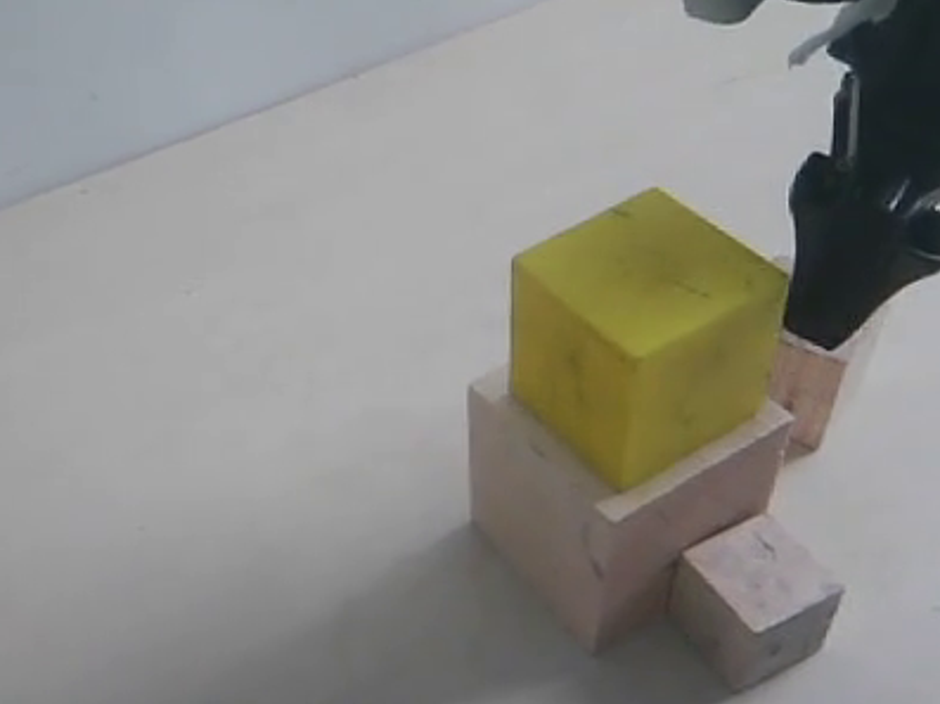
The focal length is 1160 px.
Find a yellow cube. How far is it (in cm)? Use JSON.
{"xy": [647, 316], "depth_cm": 33.9}
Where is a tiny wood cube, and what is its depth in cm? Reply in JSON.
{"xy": [754, 600], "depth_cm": 39.8}
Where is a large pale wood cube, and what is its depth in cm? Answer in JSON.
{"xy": [595, 548], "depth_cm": 38.8}
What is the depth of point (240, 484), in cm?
50.1
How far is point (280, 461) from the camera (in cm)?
50.8
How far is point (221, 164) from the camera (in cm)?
65.3
